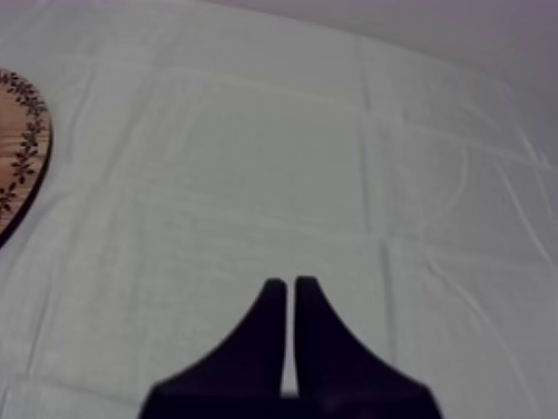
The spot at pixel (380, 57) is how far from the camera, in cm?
Somewhere near 57.0 cm.

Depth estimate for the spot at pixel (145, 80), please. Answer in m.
About 0.442 m.

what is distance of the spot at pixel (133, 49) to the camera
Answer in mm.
It's 478 mm away.

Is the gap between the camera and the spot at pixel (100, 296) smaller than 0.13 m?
no

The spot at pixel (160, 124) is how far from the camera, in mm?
Its depth is about 400 mm.

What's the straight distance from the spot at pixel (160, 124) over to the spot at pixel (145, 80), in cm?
Roughly 7.9 cm.

